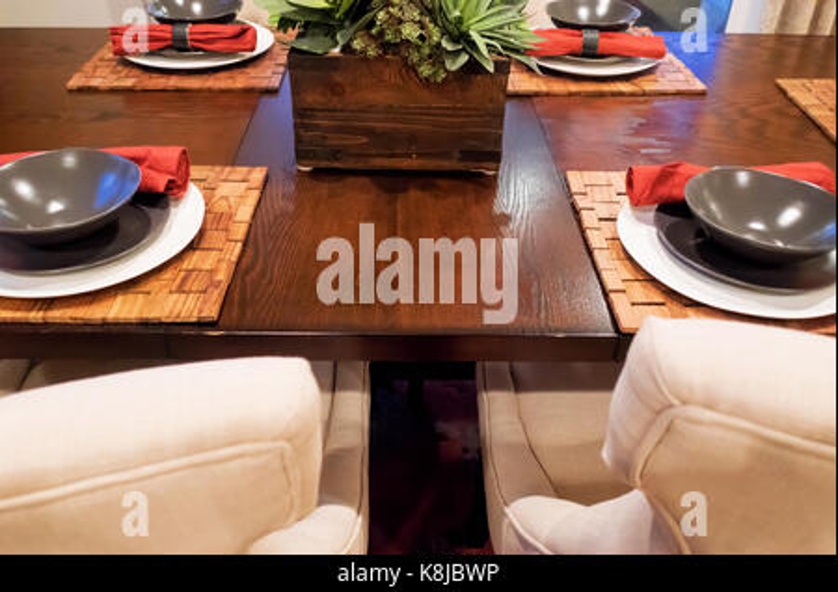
> What is the longest measurement of the woven bamboo placemat at column 185, row 80, in m?
Around 0.42 metres.
> What is the longest dimension of the white dinner plate at column 205, row 58, in m?
Around 0.30 metres.
> How long is the red cloth napkin at column 196, row 38 in reality, in m?
Around 0.29 metres.
